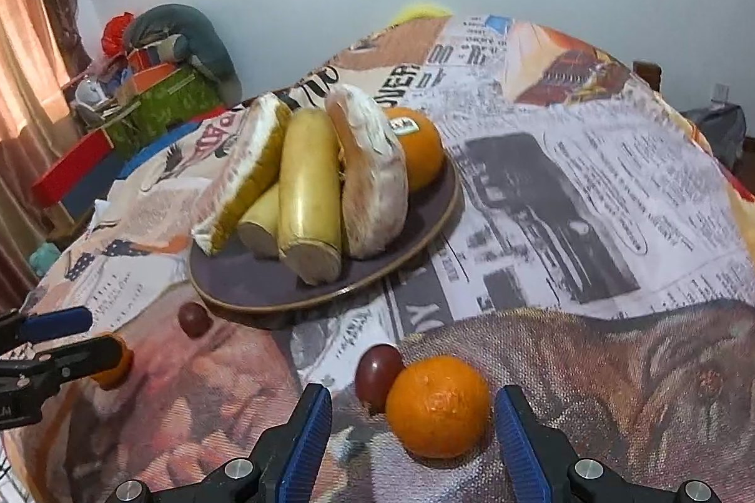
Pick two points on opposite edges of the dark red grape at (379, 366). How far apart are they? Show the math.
True size ≈ 2.7 cm
Edge pixels: (362, 404), (390, 345)
Apparent size = √((390 − 362)² + (404 − 345)²) = 65 px
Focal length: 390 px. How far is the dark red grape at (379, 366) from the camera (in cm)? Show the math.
Distance = focal length × true size ÷ apparent size = 390 × 2.7 ÷ 65 = 16.2 cm
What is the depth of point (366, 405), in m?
0.15
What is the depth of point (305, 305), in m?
0.18
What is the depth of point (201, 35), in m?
1.17
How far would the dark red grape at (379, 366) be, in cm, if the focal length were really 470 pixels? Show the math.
Distance = focal length × true size ÷ apparent size = 470 × 2.7 ÷ 65 = 19.5 cm
